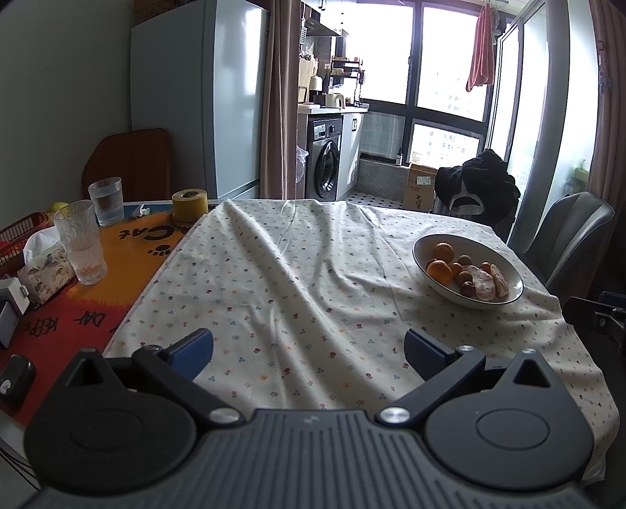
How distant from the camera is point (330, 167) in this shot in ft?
6.879

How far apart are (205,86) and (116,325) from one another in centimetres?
92.8

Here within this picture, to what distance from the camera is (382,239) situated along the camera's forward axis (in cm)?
56.3

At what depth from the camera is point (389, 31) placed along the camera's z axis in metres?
2.166

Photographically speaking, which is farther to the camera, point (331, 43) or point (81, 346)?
point (331, 43)

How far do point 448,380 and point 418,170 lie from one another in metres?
2.682

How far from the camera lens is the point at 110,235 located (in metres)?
0.522

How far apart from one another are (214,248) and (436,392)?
0.472 meters

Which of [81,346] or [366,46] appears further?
[366,46]

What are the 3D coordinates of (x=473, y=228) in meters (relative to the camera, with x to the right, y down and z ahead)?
(0.415, -0.083, 0.653)

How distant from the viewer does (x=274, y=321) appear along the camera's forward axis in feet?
1.161

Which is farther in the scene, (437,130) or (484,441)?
(437,130)

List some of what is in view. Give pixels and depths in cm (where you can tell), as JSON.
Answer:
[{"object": "red basket", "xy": [15, 235]}, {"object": "yellow tape roll", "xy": [189, 206], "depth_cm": 57.4}, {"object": "white bowl", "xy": [422, 254]}, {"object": "tissue box", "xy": [46, 270]}]

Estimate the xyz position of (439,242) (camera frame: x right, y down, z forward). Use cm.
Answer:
(24.1, -3.4, 50.3)

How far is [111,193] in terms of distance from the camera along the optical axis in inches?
21.21

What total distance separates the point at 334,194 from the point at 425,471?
7.996 ft

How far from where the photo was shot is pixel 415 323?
36.6 cm

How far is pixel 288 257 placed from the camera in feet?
1.590
